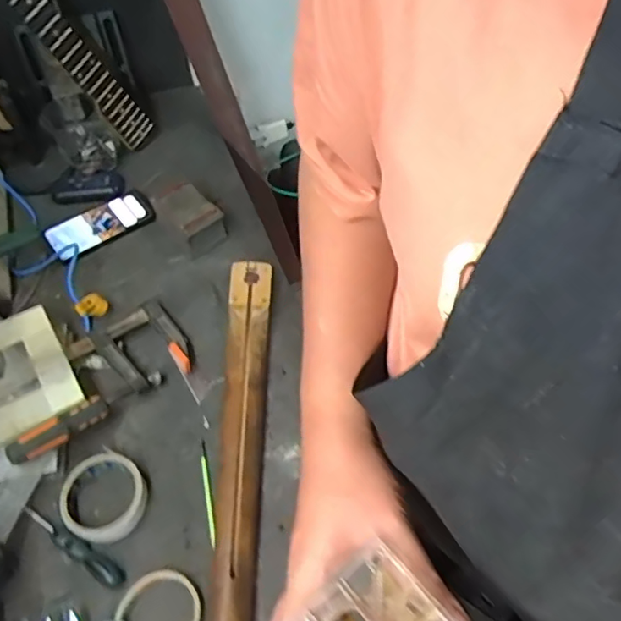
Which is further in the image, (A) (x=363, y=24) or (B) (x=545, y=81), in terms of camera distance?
(A) (x=363, y=24)

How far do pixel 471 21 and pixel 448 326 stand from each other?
0.123 metres

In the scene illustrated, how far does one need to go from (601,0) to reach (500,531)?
0.246 meters

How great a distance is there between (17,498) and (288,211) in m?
0.721

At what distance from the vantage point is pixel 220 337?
0.748 metres

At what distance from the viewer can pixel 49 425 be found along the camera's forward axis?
0.610 metres

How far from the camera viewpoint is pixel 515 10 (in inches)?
7.19

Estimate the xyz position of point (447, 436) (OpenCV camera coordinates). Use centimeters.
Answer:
(6.9, 6.4, 27.7)

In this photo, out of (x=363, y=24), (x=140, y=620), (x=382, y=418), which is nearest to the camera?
(x=363, y=24)

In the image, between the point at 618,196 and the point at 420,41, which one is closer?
the point at 618,196

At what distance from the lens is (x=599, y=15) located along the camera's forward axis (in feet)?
0.537

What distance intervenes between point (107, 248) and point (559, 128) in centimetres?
75.5

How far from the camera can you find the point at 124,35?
3.025ft

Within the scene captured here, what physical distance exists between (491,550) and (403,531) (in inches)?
1.88

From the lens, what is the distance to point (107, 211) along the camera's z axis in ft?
2.805

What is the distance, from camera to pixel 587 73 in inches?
6.65

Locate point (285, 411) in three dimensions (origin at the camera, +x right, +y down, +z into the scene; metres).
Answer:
(-0.031, 0.126, 0.676)

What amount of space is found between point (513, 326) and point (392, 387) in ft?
0.285

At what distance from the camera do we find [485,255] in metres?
0.216

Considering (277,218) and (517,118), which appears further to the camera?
(277,218)

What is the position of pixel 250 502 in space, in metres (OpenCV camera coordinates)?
(-0.067, 0.212, 0.601)

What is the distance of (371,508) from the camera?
32.2 cm

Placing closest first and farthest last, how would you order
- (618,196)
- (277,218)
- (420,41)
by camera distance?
(618,196) → (420,41) → (277,218)
